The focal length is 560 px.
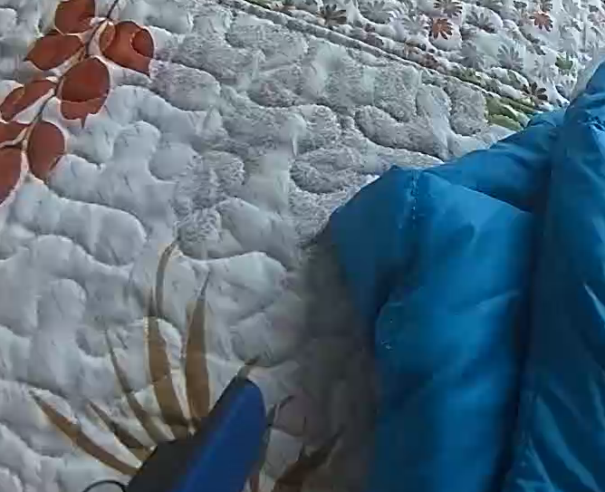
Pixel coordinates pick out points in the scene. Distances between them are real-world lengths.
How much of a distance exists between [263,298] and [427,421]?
0.073 metres

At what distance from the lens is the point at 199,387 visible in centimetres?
16.6

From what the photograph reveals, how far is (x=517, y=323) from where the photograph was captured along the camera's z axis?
0.138 metres

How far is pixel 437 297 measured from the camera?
13.9 cm

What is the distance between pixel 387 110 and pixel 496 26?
8.4 cm

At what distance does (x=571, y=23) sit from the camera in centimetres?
25.9

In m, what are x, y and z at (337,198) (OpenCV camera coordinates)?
(0.012, -0.017, 0.198)

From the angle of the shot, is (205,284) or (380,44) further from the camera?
(380,44)

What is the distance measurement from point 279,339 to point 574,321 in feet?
0.297

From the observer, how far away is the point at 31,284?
170 millimetres

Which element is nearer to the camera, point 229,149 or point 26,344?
point 26,344

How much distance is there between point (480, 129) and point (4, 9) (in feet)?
0.725

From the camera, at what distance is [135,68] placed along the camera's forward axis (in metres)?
0.206

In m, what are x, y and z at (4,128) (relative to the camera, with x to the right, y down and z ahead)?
(-0.117, -0.043, 0.189)

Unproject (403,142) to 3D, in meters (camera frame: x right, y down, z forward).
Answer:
(0.039, -0.040, 0.212)

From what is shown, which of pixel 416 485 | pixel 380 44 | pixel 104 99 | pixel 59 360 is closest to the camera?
pixel 416 485

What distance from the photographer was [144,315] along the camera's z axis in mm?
172

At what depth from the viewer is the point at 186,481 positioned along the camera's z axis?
82 mm

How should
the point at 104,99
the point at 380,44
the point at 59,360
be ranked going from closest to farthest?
the point at 59,360 < the point at 104,99 < the point at 380,44

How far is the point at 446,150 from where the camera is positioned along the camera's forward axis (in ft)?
0.701

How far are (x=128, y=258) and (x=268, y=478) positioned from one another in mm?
82

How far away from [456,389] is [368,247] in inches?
2.10

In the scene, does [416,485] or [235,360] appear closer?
[416,485]
